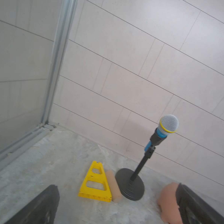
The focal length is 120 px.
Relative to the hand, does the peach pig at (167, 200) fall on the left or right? Right, I think.
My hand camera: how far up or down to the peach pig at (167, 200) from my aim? Nudge it 0.284m down.
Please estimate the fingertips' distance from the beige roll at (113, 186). It measures 0.318m.
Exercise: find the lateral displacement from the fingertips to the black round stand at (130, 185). From here, 0.040m to the right.
